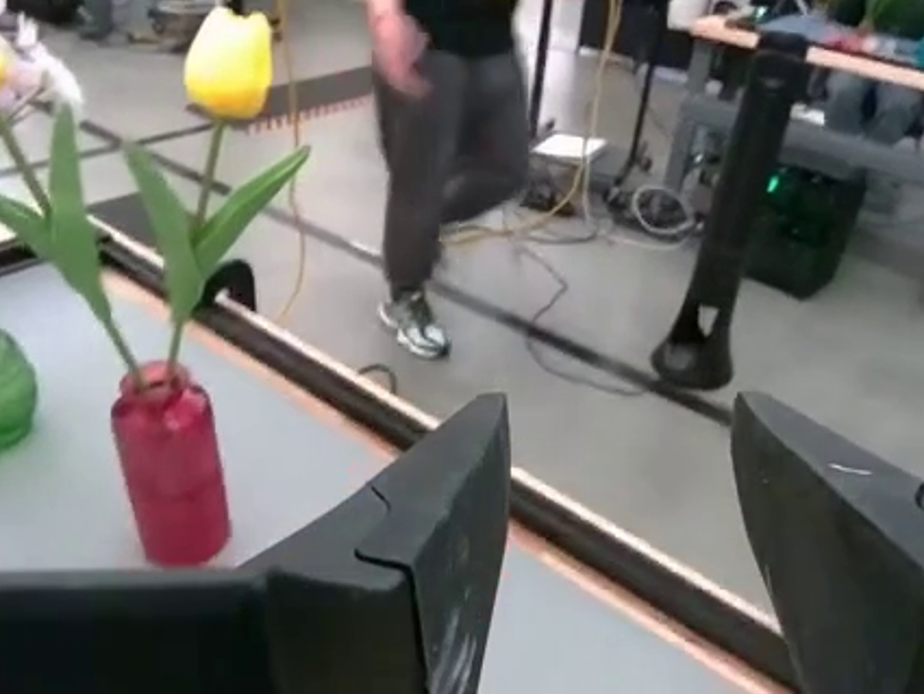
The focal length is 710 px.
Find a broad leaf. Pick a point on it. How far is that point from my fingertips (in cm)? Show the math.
Where the fingertips would meet: pixel (623, 424), depth ≈ 10.9 cm
Broad leaf: pixel (220, 233), depth ≈ 35.4 cm
Ahead = object depth - fingertip depth = 35.4 - 10.9 = 24.5 cm
Right of the fingertips ≈ -17.9 cm
Down from the fingertips ≈ -5.4 cm
Total distance = √(ahead² + right² + down²) = √(24.5² + (-17.9)² + (-5.4)²) = 30.8 cm
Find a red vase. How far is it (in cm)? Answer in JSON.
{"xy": [161, 412], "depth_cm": 39.0}
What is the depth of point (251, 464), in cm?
52.3
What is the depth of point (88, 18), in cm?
457.7
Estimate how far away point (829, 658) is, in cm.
7.6
